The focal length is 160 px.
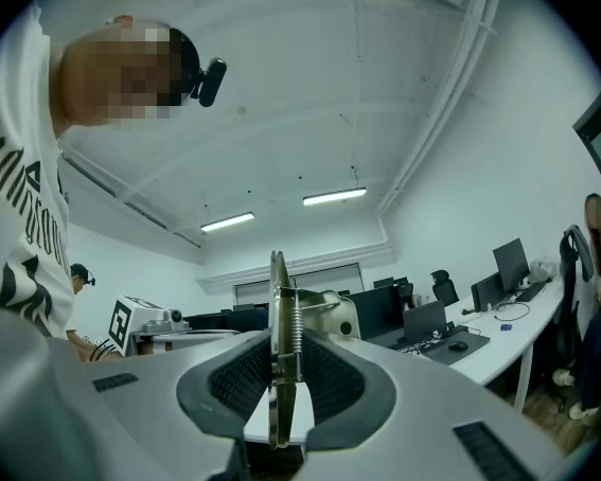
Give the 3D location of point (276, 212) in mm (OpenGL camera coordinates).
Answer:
(-610, 715, -3990)

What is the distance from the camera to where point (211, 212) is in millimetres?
3526

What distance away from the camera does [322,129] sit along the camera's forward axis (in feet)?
7.38

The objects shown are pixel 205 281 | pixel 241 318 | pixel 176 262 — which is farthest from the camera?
pixel 205 281

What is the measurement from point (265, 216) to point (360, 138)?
108.96 inches

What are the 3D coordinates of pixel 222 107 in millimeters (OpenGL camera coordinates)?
(-970, 1745, -1609)

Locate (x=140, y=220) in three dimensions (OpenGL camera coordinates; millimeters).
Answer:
(-3457, 492, -2534)

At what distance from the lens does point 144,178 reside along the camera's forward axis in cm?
196.8

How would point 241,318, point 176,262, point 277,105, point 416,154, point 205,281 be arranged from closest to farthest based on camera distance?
1. point 241,318
2. point 277,105
3. point 416,154
4. point 176,262
5. point 205,281

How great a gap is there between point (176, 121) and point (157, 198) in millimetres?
1871

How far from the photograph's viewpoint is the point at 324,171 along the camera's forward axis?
3.10 m

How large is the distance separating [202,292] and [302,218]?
11.662 feet

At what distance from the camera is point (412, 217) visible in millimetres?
3108

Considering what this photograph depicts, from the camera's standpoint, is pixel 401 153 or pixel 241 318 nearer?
pixel 241 318

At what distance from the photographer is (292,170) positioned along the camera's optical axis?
2944mm

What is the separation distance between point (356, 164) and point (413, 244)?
2126 mm

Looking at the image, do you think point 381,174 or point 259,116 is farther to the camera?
point 381,174

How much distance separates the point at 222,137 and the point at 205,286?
13.141ft

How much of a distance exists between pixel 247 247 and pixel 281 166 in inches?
95.48

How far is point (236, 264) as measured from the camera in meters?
4.22

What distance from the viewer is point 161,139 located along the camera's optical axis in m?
1.66

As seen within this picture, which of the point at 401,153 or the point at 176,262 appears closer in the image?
the point at 401,153

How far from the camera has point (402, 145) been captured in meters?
2.61
